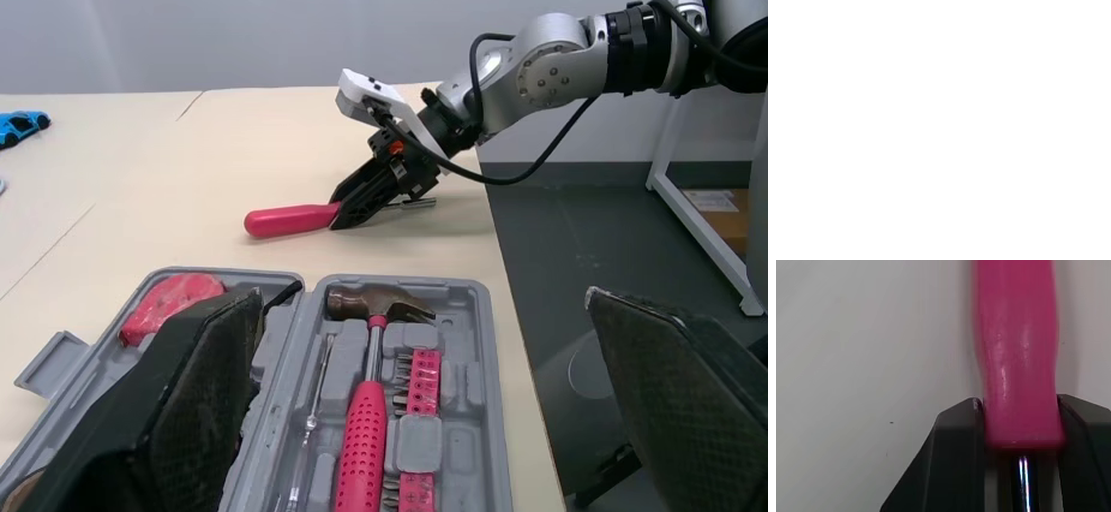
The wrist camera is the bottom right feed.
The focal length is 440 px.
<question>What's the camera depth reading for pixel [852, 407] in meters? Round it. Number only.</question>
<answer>0.10</answer>
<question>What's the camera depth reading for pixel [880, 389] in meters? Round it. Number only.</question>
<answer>0.10</answer>
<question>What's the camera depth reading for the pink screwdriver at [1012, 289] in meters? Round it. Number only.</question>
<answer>0.09</answer>
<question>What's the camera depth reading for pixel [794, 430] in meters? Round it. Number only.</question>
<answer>0.10</answer>
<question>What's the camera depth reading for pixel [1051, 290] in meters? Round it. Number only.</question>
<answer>0.10</answer>
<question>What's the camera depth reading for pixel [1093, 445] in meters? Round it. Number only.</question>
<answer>0.07</answer>
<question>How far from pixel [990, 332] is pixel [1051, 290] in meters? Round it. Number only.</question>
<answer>0.02</answer>
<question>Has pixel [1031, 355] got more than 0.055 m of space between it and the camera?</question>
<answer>yes</answer>
